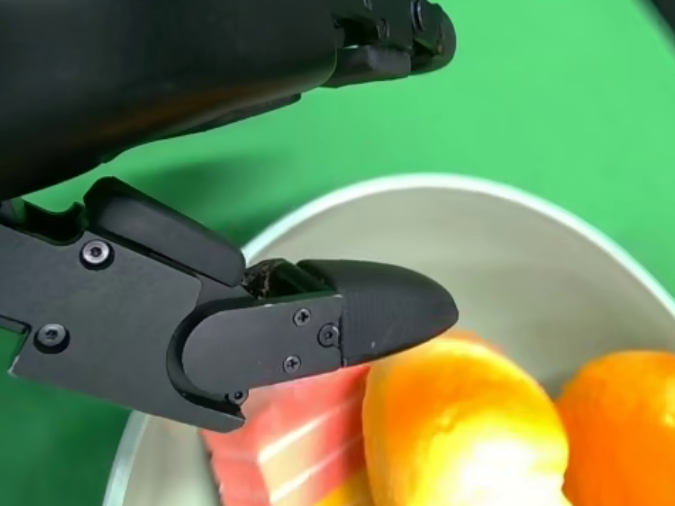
Could you check if the spot at pixel (294, 188) is closer to the camera than 20 centimetres? (Y/N)
N
The spot at pixel (432, 148) and the spot at pixel (621, 130): which is further from the camera? Answer in a sentence.
The spot at pixel (621, 130) is further.
Does the gap between the lens and the spot at pixel (610, 93) exceed 20 centimetres? (Y/N)
Y
Less than 14 centimetres from the camera: is that where the spot at pixel (510, 76) is? (Y/N)
N
The spot at pixel (597, 120) or the spot at pixel (340, 90): which one is farther away from the camera? Answer in a sentence.
The spot at pixel (597, 120) is farther.
What is the direct line distance between the spot at pixel (621, 130) and the spot at pixel (432, 148)? Tell me briefly.
Roughly 16.5 centimetres in a straight line.
Length of the straight line joining the spot at pixel (340, 90) and the spot at pixel (294, 188)? Tell me briefly.
approx 6.9 centimetres
